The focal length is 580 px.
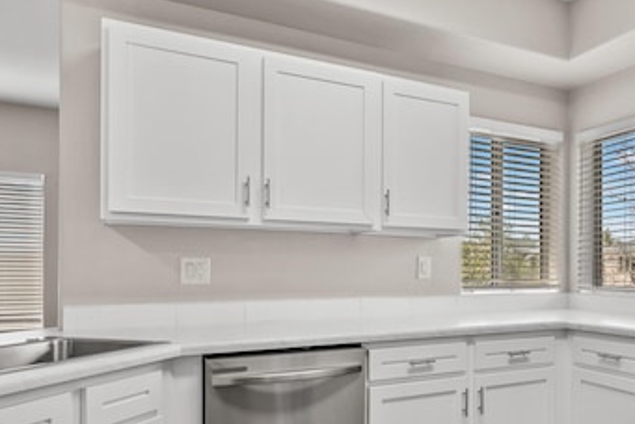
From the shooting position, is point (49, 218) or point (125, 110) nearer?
point (125, 110)

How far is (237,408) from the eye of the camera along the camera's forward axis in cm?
218

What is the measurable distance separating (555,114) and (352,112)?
1.73 metres

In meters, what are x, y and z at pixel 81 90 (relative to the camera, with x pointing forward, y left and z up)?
(2.77, 0.98, 0.51)

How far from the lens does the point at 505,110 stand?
3.62 m

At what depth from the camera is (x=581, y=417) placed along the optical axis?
262 centimetres

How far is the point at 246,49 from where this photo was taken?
2.68 metres

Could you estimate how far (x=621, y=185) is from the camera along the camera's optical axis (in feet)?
10.9

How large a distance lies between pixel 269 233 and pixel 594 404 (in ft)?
5.98

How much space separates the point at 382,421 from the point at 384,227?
945mm

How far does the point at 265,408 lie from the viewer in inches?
87.0

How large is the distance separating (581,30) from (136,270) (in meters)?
2.67

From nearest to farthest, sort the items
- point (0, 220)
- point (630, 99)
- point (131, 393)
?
point (131, 393)
point (630, 99)
point (0, 220)

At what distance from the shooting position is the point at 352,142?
2.81 metres

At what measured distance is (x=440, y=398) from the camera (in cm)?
250

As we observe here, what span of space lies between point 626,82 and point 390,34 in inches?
59.0

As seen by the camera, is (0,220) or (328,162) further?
(0,220)

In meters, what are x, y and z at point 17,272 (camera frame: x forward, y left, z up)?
(5.82, 2.67, -0.59)

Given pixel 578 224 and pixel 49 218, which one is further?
pixel 49 218

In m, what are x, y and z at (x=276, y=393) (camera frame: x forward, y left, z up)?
(2.23, 0.15, -0.70)

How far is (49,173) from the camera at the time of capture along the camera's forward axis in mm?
5858

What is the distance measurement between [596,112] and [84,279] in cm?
305

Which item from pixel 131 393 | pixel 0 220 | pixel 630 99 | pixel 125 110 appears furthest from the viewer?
pixel 0 220
